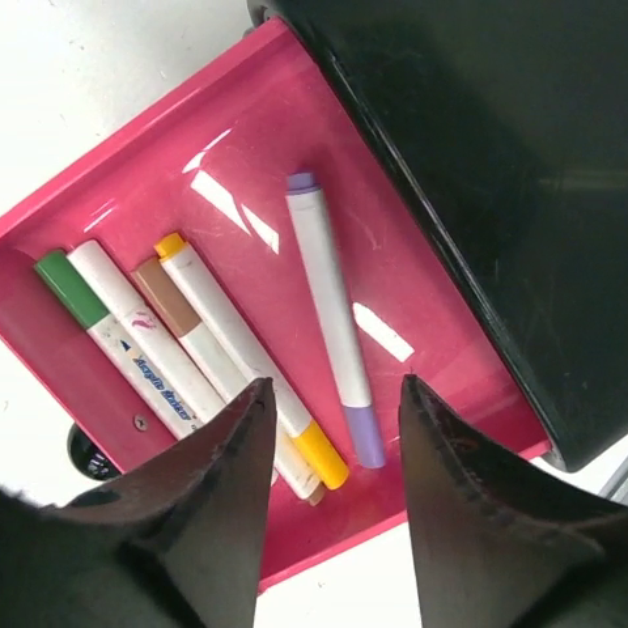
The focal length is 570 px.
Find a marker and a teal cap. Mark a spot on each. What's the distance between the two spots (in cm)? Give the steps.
Marker: pixel (308, 209), depth ~ 19.3 cm
Teal cap: pixel (54, 267), depth ~ 20.6 cm
Offset in the image plane ~ 9.6 cm
Depth offset = 20.6 - 19.3 = 1.3 cm
Straight-line distance = sqrt(offset in the image plane**2 + depth offset**2) = sqrt(9.6**2 + 1.3**2) = 9.7 cm
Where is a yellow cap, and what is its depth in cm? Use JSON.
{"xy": [312, 444], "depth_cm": 23.1}
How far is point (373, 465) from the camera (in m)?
0.237
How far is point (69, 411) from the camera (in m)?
0.190
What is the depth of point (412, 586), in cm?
40.3
